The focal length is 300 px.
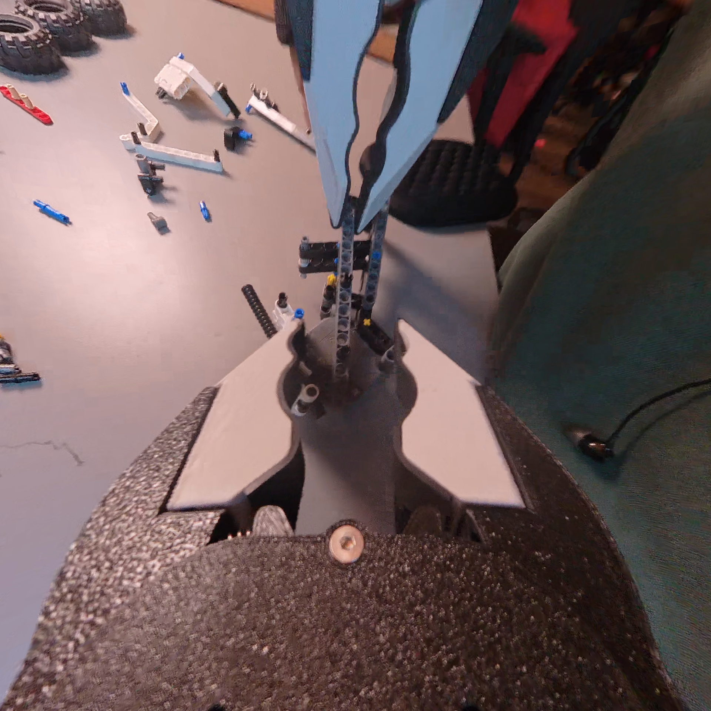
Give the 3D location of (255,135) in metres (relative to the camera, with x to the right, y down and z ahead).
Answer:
(-0.105, -0.231, 0.313)

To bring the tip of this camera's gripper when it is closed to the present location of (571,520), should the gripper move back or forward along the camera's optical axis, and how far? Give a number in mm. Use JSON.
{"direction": "back", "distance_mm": 93}

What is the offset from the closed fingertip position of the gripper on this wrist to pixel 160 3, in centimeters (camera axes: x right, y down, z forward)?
(-26.1, -45.6, 24.6)

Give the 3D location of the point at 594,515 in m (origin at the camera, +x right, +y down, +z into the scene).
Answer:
(0.049, 0.033, 0.061)

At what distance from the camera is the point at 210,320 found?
0.204 m

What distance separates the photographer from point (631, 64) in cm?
243.0

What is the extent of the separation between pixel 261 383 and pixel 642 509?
174mm

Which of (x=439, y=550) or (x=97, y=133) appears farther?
(x=97, y=133)

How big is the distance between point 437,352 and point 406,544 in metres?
0.072

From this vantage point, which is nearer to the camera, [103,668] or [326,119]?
[103,668]

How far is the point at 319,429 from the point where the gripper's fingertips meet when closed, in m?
0.073

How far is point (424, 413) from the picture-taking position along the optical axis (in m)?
0.085

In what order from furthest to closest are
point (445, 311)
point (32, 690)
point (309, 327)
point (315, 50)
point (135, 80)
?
point (135, 80), point (445, 311), point (309, 327), point (315, 50), point (32, 690)

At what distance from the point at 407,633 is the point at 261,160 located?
0.359 m

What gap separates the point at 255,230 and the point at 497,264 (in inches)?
12.42

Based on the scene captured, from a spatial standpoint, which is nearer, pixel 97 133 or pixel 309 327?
pixel 309 327

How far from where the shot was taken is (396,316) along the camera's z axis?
24.3 cm

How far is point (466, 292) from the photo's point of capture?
27.5cm

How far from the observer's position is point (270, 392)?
0.300 feet

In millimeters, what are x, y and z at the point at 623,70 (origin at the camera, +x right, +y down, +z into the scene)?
(2223, -2361, 2475)

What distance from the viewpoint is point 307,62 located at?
12.2cm

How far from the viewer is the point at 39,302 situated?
0.600ft

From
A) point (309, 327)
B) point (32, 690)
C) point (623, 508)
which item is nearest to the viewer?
point (32, 690)

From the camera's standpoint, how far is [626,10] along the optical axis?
64.1cm

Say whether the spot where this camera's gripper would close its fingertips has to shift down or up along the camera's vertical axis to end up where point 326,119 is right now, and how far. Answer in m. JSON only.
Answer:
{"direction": "up", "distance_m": 0.092}

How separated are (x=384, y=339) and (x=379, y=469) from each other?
0.080m
